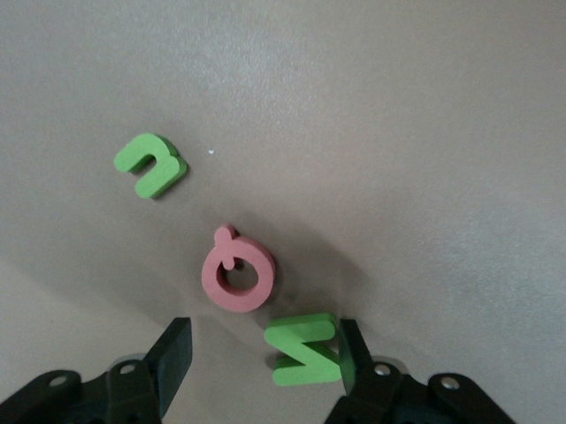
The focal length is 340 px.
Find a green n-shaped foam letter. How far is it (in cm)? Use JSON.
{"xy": [311, 362], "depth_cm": 15.2}
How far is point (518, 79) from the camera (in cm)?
13.2
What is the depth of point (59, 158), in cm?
15.8
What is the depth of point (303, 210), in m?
0.150
